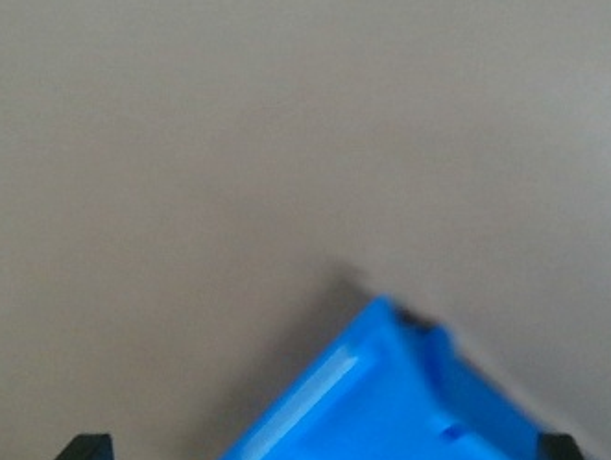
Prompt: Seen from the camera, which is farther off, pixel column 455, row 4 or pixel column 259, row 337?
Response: pixel column 259, row 337

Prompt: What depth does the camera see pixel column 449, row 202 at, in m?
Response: 0.609

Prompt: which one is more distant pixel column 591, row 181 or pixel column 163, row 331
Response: pixel column 163, row 331

